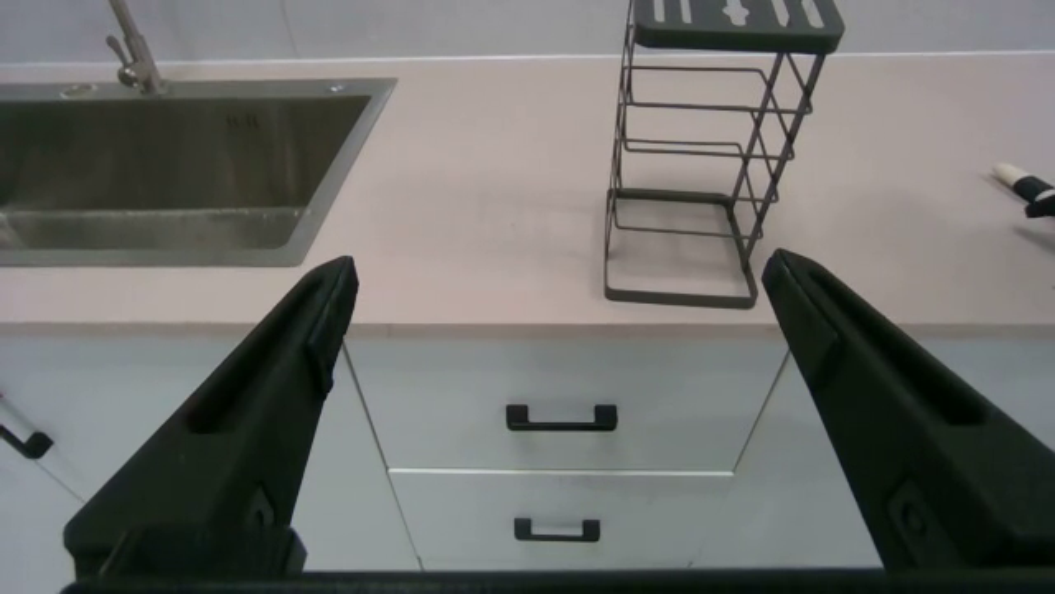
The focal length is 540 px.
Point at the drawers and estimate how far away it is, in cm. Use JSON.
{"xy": [561, 411], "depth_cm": 50.7}
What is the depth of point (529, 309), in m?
0.424
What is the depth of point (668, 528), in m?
0.664
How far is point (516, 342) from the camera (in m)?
0.444
